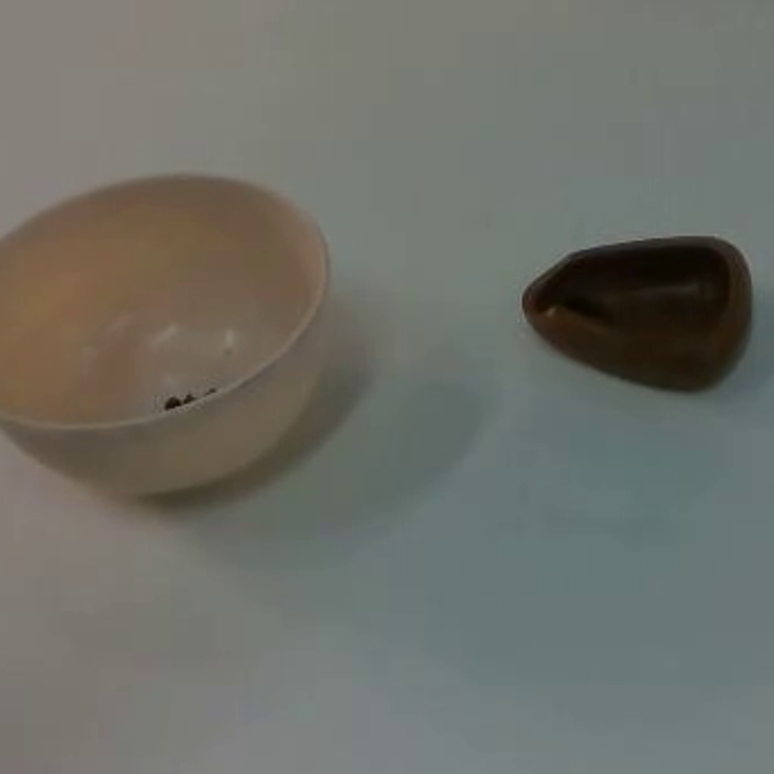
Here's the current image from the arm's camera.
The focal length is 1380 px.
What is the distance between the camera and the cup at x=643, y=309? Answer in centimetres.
I'd say 57.6 centimetres.
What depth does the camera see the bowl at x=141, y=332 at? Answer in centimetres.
Looks like 58.9 centimetres.
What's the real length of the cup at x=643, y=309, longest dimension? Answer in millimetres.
It measures roughly 95 millimetres.
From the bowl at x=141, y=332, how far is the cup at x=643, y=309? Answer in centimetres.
21.2 centimetres
